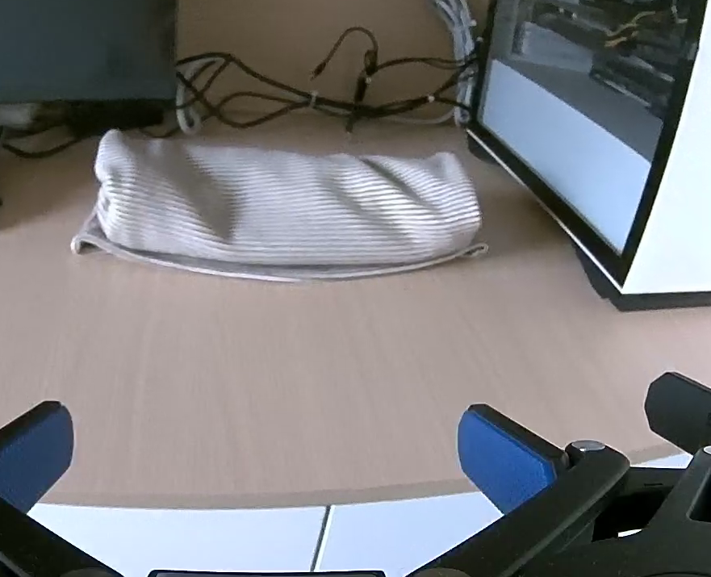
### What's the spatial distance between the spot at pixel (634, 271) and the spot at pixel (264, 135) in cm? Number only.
43.1

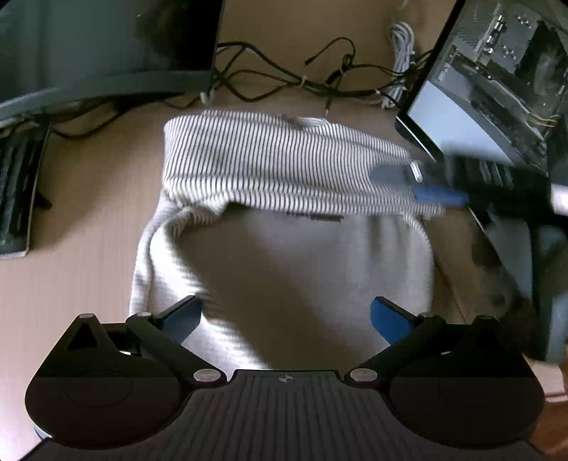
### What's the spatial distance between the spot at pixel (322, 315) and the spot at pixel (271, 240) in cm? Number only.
7.0

